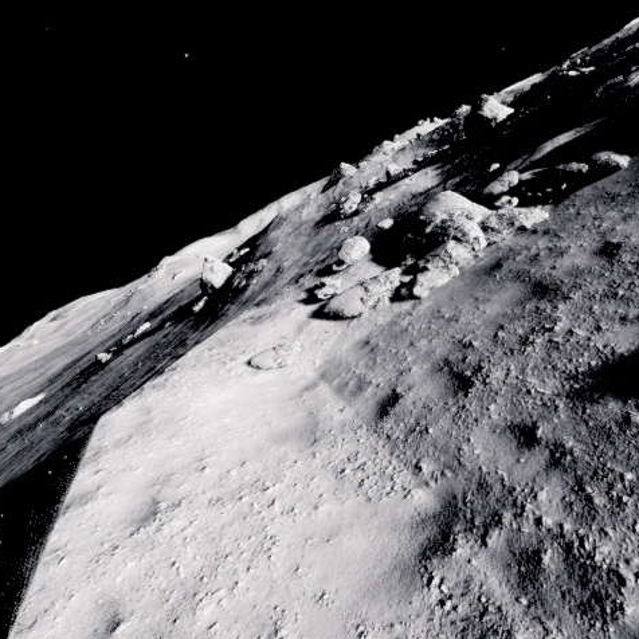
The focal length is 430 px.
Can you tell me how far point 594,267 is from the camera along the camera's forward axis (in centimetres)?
665

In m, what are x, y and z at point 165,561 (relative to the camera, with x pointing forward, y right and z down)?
(4.29, -1.53, 2.37)

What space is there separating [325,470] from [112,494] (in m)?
2.72

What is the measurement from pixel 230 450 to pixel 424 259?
19.9 ft

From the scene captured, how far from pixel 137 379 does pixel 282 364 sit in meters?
23.8

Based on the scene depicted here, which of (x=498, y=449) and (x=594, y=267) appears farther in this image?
(x=594, y=267)

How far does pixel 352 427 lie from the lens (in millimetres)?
6074

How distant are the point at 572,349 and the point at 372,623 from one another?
3729mm

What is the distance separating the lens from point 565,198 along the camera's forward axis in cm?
971

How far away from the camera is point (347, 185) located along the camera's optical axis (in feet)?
225

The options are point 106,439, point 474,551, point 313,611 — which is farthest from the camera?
point 106,439

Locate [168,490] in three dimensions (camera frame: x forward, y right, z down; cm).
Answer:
(535, -189, 211)

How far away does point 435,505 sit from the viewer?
4.32m

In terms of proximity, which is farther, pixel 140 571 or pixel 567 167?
pixel 567 167

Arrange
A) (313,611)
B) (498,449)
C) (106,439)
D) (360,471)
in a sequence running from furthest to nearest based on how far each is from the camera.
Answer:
(106,439) > (360,471) > (498,449) > (313,611)

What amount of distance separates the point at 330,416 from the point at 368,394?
2.27 feet

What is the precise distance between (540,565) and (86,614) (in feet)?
12.3

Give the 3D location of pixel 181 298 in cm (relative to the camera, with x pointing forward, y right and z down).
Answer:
(6860, -2268, -351)

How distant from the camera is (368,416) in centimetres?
622

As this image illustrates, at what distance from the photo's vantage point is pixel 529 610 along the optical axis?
319 centimetres

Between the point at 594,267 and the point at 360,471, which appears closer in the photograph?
the point at 360,471

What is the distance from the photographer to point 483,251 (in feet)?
30.8

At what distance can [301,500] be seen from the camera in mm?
4809
